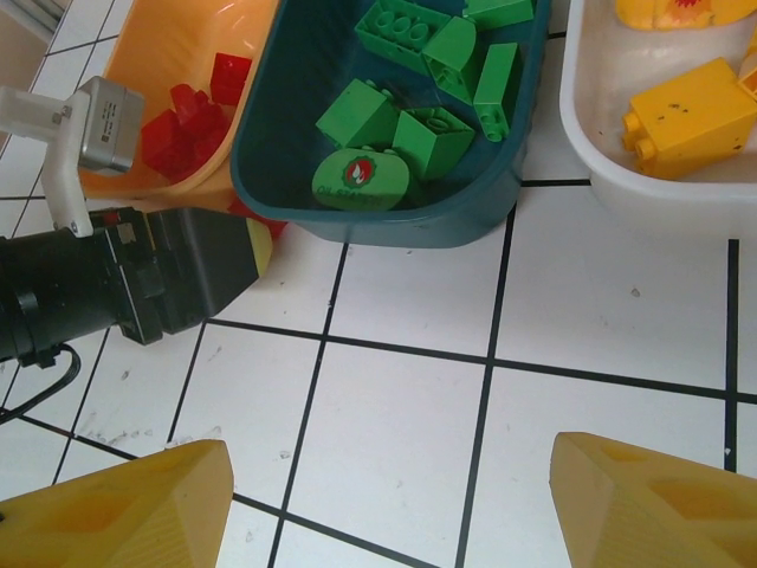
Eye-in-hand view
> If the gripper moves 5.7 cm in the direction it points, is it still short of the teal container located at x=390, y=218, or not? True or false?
True.
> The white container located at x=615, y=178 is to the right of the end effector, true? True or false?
True.
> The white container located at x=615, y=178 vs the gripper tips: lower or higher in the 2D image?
The white container located at x=615, y=178 is higher in the 2D image.
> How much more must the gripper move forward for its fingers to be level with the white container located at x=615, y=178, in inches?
The white container located at x=615, y=178 lies ahead of the gripper tips, along the gripper axis, by 4.1 in.
